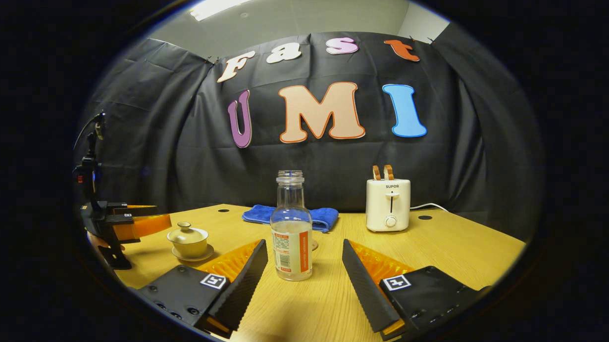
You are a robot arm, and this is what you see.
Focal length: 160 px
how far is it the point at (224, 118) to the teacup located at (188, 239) I'd say 850 mm.
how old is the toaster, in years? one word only Unknown
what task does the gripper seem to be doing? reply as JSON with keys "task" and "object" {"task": "probably approaching to grasp", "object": "clear bottle"}
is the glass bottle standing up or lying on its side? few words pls Standing upright
